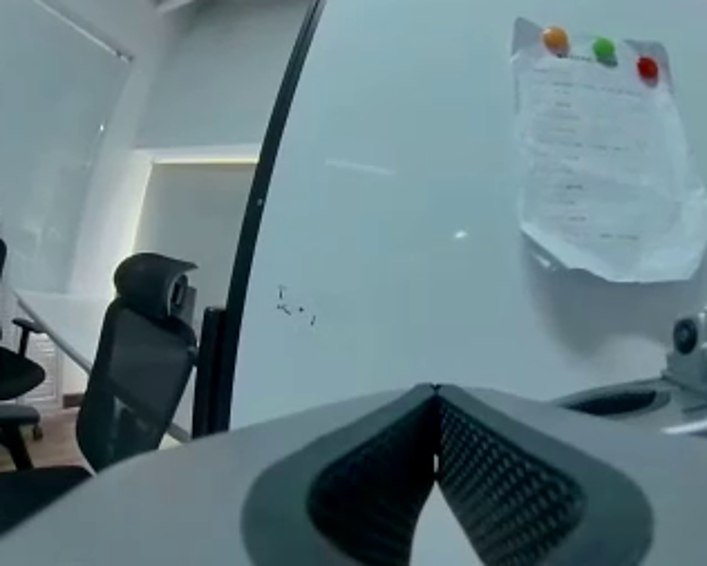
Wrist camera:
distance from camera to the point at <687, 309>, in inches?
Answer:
Roughly 9.3 in
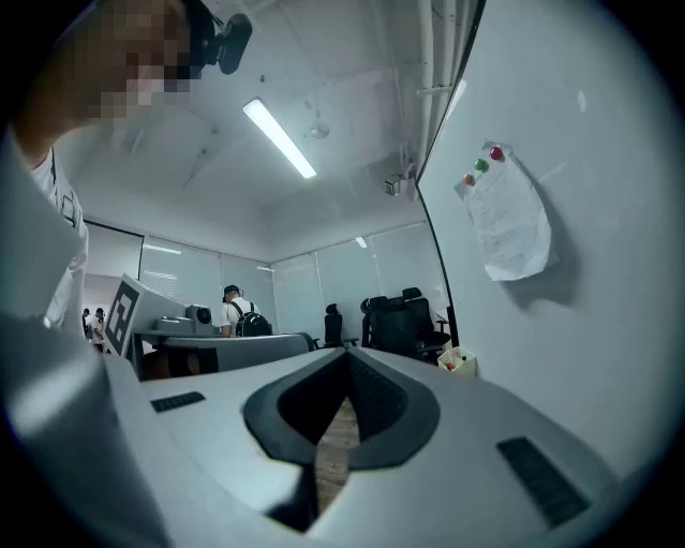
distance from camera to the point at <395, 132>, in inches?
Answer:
Roughly 78.1 in
